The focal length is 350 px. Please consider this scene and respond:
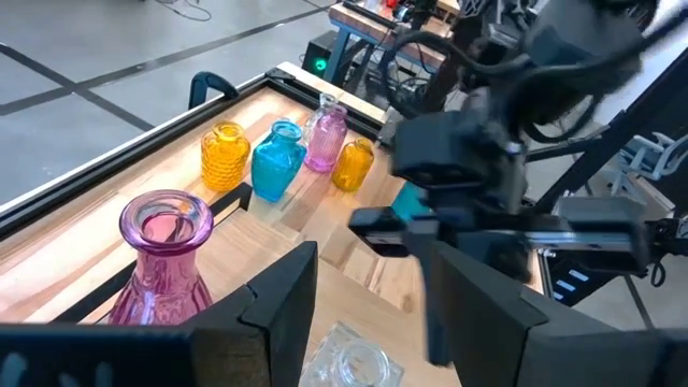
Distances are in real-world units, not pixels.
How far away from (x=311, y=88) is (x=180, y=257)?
82.7 cm

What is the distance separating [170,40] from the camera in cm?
272.2

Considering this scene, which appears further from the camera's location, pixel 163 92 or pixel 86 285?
pixel 163 92

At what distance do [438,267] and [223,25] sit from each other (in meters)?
3.77

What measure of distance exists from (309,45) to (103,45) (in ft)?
4.58

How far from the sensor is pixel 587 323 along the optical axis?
0.197 feet

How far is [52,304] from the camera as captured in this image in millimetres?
363

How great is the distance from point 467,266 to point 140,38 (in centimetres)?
318.2

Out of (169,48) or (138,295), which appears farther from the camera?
(169,48)

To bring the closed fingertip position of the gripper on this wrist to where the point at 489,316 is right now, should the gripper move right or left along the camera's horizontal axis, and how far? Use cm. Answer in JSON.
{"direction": "right", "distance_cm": 1.9}

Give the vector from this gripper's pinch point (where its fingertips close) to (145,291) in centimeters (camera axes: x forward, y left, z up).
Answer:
(3.6, 9.5, -2.1)

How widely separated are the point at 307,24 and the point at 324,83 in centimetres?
373.0

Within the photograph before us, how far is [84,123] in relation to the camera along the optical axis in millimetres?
1758

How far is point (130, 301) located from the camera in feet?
0.50

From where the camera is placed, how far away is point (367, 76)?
115.53 inches

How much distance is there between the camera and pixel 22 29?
2.14 meters

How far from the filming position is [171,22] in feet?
9.68

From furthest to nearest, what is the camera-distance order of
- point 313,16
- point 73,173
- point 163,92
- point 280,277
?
point 313,16
point 163,92
point 73,173
point 280,277

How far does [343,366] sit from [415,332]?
0.265 feet

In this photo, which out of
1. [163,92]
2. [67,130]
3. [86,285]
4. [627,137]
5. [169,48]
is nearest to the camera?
[86,285]

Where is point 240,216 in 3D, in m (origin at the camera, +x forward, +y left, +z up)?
(0.345, 0.105, -0.020)

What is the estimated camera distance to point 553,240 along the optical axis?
196 mm

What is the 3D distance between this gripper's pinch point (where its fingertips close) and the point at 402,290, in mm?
459

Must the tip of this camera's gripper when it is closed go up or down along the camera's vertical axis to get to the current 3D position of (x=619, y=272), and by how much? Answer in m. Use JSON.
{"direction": "down", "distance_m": 0.024}

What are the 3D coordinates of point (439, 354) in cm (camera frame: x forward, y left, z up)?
(19.7, -5.3, -9.0)

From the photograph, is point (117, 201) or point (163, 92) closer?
point (117, 201)

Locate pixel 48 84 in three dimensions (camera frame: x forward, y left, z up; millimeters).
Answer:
(1874, 1616, 609)
